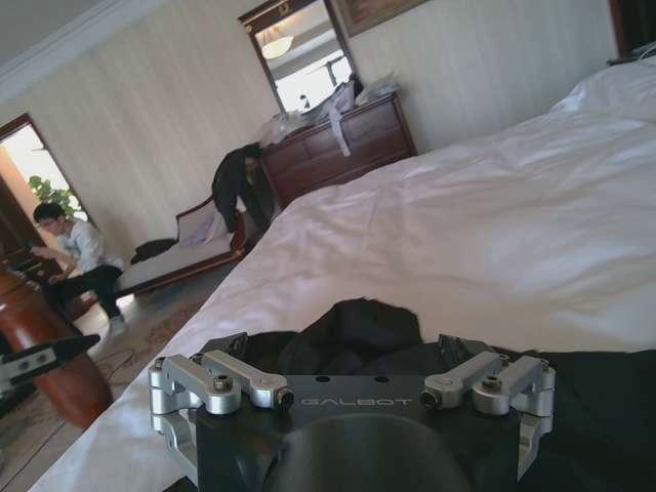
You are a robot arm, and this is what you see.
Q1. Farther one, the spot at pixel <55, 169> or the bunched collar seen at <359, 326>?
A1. The spot at pixel <55, 169>.

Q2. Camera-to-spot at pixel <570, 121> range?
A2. About 3.9 feet.

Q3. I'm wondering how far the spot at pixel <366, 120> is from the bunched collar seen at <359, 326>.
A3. About 9.0 feet.

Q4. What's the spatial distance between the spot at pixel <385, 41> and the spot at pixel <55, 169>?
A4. About 11.5 feet.

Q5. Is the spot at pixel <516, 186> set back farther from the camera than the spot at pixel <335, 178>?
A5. No.

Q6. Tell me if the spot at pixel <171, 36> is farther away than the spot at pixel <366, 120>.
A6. Yes.

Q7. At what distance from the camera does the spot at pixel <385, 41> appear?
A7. About 10.4 feet.

